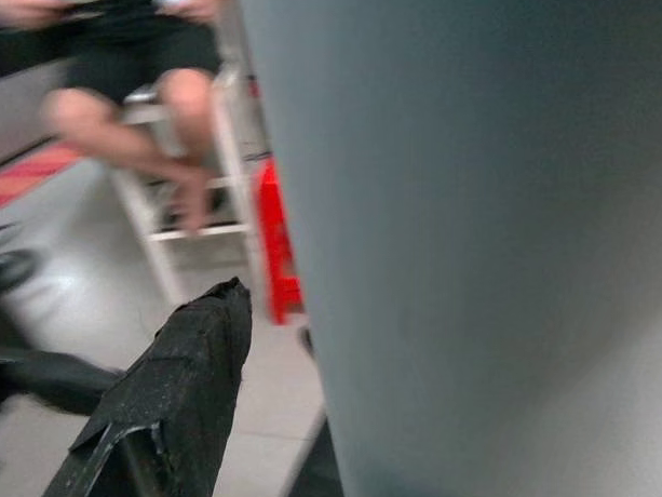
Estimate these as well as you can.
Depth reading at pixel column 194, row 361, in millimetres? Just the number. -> 70
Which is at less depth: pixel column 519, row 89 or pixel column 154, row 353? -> pixel column 519, row 89
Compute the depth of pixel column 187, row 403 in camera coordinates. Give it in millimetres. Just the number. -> 65
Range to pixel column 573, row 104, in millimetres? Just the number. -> 27
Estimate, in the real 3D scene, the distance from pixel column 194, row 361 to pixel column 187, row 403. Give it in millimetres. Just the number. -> 7
